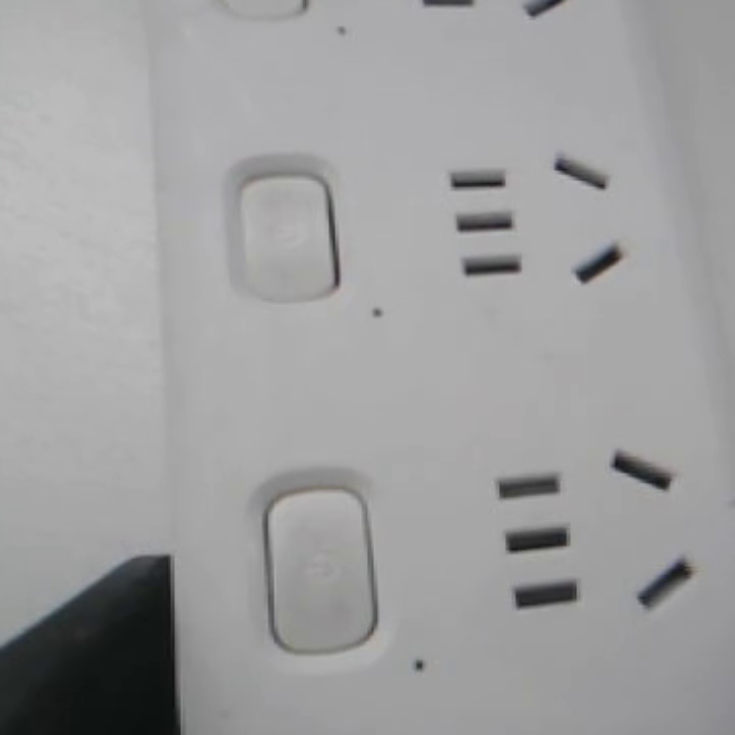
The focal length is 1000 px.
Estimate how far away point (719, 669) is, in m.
0.112
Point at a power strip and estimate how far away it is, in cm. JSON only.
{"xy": [486, 630], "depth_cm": 10.8}
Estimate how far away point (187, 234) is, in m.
0.120
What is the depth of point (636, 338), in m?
0.124
